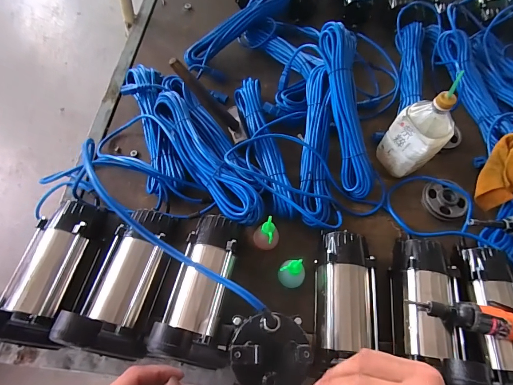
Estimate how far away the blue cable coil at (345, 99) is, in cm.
64.5
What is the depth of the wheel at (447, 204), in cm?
65.9
